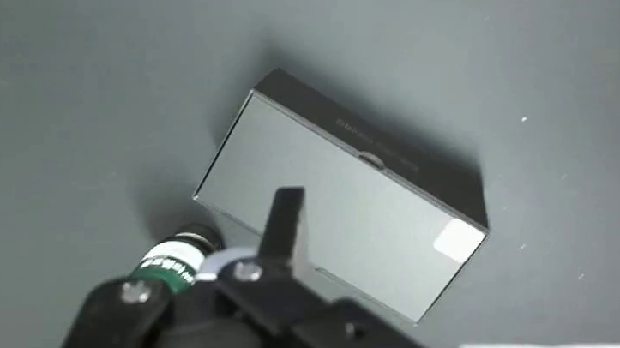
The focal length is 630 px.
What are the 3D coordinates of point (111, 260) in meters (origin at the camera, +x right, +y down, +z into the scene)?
(-0.186, 0.081, 0.618)

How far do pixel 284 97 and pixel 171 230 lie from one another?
19.9cm

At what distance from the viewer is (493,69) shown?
481mm

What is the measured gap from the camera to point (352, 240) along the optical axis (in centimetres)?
47.1

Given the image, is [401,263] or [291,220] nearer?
[291,220]

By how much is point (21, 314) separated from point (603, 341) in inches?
22.09

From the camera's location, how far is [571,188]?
0.504 meters

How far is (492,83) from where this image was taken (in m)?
0.486

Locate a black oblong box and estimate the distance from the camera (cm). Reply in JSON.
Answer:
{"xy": [334, 189], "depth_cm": 45.8}

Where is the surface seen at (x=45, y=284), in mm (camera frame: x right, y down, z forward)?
(-257, 107, 645)

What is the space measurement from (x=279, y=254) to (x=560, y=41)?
0.408 meters

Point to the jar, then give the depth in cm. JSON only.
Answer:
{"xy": [167, 262], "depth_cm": 51.5}

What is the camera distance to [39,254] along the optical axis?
63.3 centimetres

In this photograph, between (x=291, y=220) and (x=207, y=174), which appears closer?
(x=291, y=220)

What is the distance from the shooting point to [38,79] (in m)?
0.561

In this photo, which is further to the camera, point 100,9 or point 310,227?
point 100,9

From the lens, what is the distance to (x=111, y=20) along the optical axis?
52.8cm

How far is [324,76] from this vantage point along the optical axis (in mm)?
510

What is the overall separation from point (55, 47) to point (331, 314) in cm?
51.7
